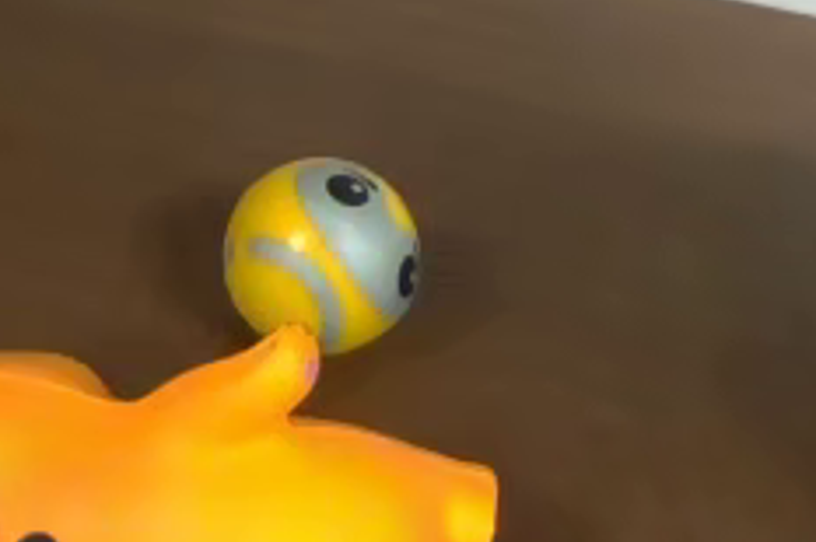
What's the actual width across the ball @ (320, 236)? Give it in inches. 2.1
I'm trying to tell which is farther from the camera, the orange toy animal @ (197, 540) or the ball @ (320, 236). ball
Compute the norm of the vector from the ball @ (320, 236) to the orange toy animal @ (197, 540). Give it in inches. 4.2
